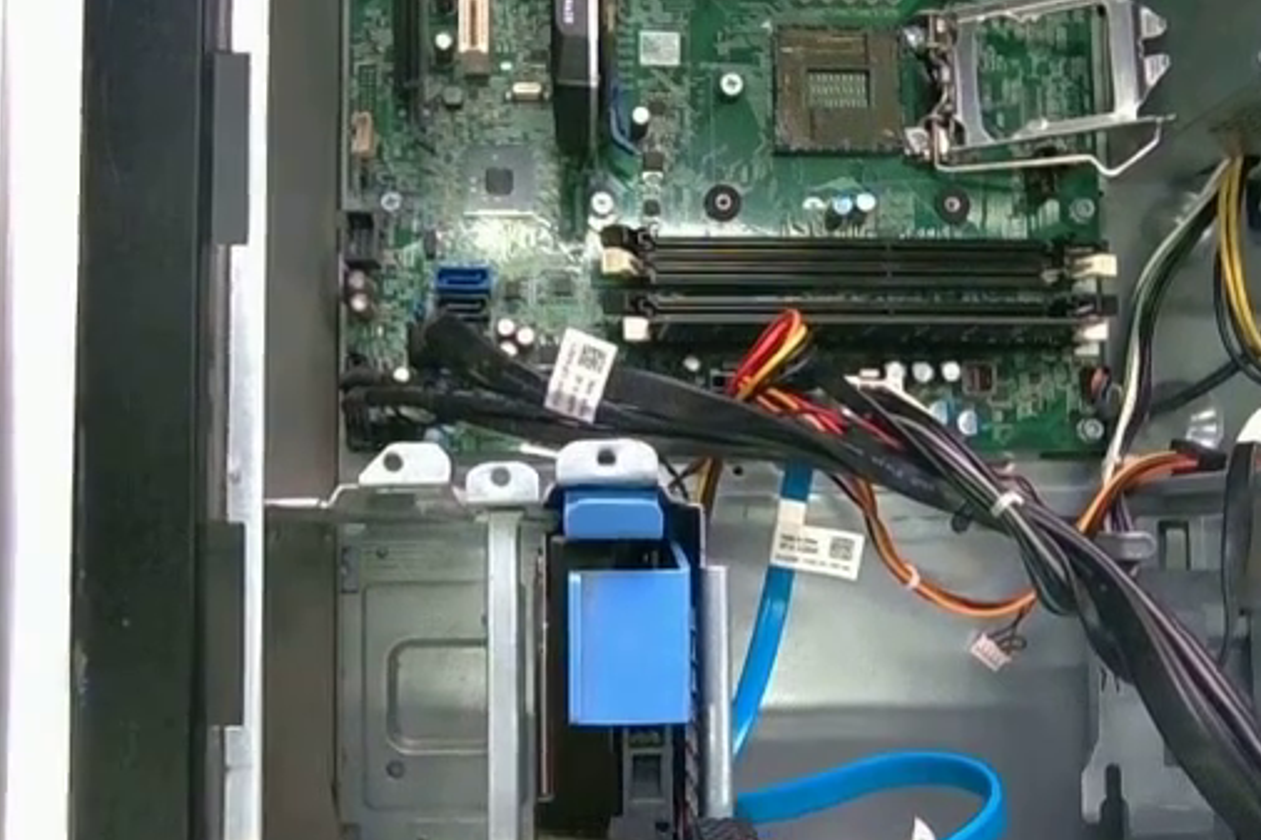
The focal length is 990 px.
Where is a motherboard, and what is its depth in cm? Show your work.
Pixel: (644, 98)
Edge pixels: (345, 165), (1092, 165)
Span in the image = 1092 - 345 = 747 px
Real span: about 24.0 cm
Depth = focal length * real span / span in the image = 990 * 24.0 / 747 = 31.8 cm
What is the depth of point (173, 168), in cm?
15.3
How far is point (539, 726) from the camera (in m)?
0.173
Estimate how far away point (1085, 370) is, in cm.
31.6
